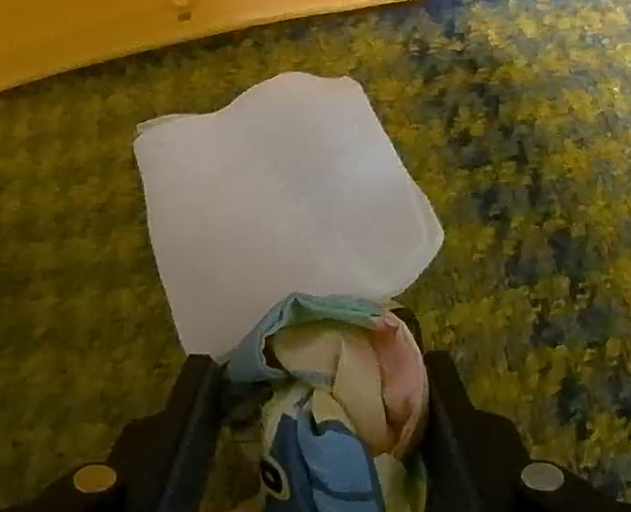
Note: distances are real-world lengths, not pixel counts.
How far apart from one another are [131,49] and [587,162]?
0.161 metres

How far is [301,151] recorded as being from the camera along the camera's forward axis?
0.515 feet

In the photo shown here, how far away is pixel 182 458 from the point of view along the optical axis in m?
0.084

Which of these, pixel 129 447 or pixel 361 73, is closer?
pixel 129 447

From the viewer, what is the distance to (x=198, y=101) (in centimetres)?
19.2

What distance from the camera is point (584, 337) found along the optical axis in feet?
0.443

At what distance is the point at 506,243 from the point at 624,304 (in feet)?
0.121

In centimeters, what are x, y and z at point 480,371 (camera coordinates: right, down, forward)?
(4.0, 2.9, 13.5)

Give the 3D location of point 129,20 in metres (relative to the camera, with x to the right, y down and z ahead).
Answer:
(-0.070, -0.088, 0.197)

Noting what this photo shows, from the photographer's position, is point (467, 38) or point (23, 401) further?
point (467, 38)

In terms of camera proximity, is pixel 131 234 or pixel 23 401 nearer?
pixel 23 401

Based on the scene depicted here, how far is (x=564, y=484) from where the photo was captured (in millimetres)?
73

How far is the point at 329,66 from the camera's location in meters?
0.193

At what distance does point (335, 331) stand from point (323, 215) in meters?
0.053

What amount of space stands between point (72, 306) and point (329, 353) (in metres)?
0.092

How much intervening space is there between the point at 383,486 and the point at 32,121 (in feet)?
0.609

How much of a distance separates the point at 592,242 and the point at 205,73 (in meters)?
0.142

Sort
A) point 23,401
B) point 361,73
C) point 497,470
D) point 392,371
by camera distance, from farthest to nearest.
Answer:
point 361,73
point 23,401
point 392,371
point 497,470

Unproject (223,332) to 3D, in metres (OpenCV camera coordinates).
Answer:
(-0.023, 0.020, 0.145)

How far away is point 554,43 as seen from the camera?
0.186 m

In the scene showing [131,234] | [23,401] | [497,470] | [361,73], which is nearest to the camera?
[497,470]

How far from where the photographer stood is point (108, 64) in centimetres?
20.9

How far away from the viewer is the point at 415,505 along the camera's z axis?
0.097 metres
